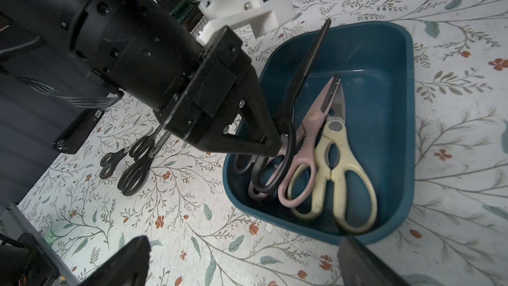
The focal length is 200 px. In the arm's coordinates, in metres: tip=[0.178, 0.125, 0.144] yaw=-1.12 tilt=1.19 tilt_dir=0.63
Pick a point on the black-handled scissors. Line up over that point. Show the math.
Black-handled scissors: pixel (132, 179)
Spot straight below the gripper: (307, 280)
Offset right in the image ≈ -0.294 m
Offset up in the image ≈ 0.155 m
Image right, in the arm's axes = (cos(yaw), sin(yaw)) = (cos(-1.12), sin(-1.12)) = (0.436, -0.900)
Image up, in the arm's axes = (-sin(yaw), cos(yaw)) = (0.900, 0.436)
Move = offset right × image right + offset up × image up = -0.294 × (0.436, -0.900) + 0.155 × (0.900, 0.436) = (0.011, 0.332) m
Target = tip + move = (0.178, 0.125) + (0.011, 0.332) = (0.189, 0.457) m
Distance to move = √(0.011² + 0.332²) = 0.332 m
Lined up to begin with (within 0.02 m)? 0.332 ≥ 0.02, so no
